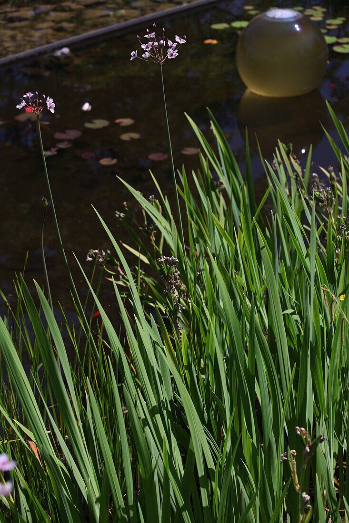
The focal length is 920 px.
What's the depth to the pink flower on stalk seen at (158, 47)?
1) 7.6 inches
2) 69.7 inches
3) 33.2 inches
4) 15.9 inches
2
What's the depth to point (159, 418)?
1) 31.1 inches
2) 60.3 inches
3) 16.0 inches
2
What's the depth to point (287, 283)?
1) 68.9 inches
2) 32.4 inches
1
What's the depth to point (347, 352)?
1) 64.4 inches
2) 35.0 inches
1
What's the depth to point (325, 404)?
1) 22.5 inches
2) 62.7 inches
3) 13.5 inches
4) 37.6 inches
2
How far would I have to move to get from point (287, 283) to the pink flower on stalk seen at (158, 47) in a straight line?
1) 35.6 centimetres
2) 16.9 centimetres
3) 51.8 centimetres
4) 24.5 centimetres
3
